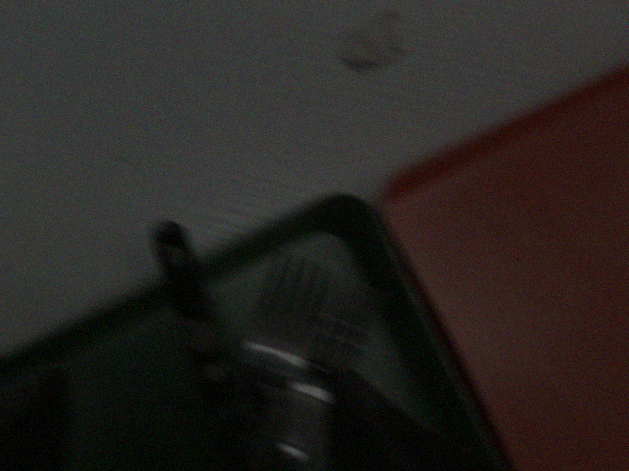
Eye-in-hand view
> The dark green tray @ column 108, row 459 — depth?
About 29.7 centimetres from the camera.
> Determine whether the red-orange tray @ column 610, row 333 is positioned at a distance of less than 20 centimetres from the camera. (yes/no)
no
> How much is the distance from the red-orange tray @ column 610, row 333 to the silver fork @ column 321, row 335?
Roughly 12.5 centimetres.
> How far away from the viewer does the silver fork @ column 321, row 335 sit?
That's 30.5 centimetres.
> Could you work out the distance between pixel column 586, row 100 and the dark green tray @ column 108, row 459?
roughly 26.4 centimetres
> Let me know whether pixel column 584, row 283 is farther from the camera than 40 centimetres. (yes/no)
no
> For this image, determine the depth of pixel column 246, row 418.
It's roughly 29.5 centimetres from the lens.
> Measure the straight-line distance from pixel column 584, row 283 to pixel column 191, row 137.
I'd say 18.6 centimetres.
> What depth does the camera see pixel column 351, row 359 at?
Around 30.7 centimetres.
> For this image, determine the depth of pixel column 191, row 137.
The depth is 32.2 centimetres.
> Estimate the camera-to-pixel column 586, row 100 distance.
About 33.3 centimetres from the camera.
